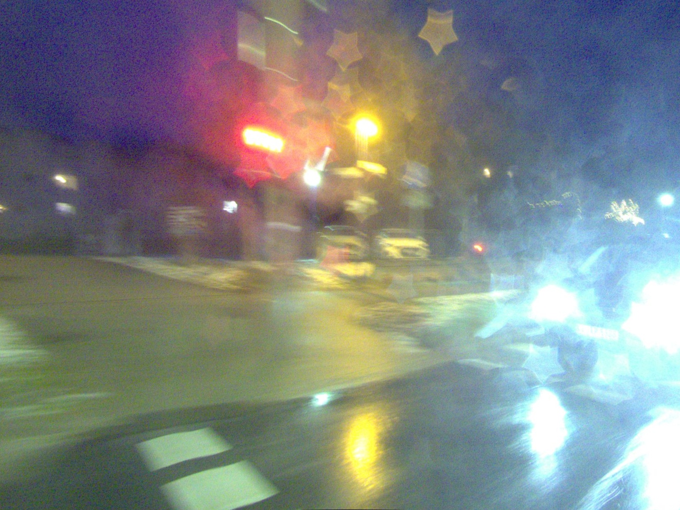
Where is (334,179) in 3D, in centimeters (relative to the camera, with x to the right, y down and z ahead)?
(-46, -701, 4093)

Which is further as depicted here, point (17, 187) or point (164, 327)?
point (17, 187)

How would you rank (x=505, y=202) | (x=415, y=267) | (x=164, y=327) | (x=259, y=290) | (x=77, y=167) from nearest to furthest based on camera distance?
(x=164, y=327)
(x=259, y=290)
(x=415, y=267)
(x=505, y=202)
(x=77, y=167)

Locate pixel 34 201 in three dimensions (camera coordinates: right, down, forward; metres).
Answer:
(-29.44, -4.95, 41.70)

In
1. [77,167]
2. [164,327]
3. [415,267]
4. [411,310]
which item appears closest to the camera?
[164,327]

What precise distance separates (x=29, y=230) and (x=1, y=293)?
39.6 metres

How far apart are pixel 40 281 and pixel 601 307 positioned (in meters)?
11.8

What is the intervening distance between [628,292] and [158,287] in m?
9.80

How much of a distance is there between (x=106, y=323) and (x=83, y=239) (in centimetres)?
2503

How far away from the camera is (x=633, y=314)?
4.79 metres

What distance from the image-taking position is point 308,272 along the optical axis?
578 inches

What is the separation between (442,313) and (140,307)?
5.80m

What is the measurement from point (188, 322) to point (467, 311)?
5120 mm

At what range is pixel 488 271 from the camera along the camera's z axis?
634 inches

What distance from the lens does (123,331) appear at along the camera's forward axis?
6548 millimetres

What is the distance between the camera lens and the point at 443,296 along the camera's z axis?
10.7 meters

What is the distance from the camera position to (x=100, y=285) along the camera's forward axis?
10521mm

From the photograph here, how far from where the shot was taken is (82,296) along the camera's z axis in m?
9.15

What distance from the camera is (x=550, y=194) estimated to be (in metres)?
42.8

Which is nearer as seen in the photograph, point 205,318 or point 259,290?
point 205,318

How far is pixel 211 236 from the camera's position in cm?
1500

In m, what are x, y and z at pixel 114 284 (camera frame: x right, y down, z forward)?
(-5.56, 0.70, 10.62)
